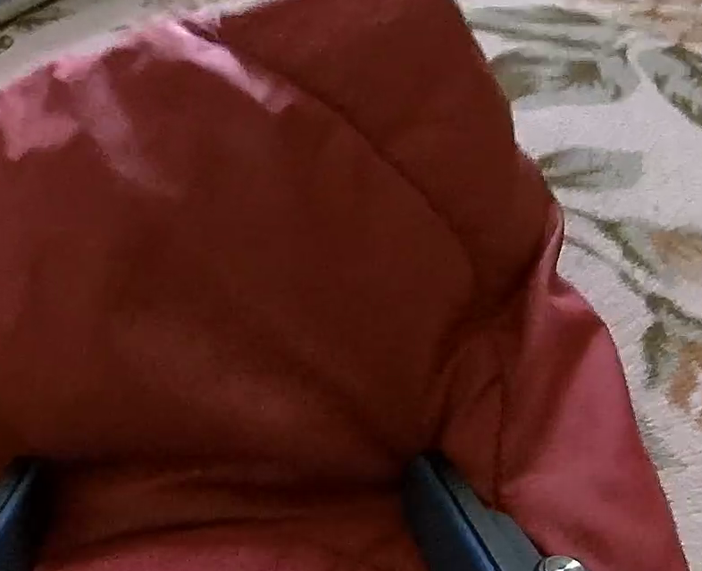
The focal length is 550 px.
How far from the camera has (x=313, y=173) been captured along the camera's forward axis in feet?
0.352

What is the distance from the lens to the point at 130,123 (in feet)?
0.341

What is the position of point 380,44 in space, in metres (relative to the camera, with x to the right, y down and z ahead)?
(0.008, -0.050, 0.108)

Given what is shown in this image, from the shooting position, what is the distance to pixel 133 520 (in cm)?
10.4

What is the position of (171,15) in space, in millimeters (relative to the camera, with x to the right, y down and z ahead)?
(-130, -215, 378)

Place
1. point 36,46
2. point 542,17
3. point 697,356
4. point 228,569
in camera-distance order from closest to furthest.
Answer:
point 228,569
point 697,356
point 542,17
point 36,46

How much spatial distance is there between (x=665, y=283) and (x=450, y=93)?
0.127 m

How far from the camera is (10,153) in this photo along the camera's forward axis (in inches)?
4.04

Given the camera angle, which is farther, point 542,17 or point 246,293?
point 542,17

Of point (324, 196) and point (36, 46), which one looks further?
point (36, 46)

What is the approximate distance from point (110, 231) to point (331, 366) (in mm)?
52

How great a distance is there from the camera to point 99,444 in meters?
0.102

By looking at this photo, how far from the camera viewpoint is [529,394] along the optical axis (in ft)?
0.366

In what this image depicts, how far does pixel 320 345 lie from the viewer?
0.109 metres

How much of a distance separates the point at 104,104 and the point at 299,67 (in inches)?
1.69

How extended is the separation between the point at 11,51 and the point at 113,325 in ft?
1.609

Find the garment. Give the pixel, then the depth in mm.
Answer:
(180, 258), 103 mm

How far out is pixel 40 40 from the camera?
0.421 metres
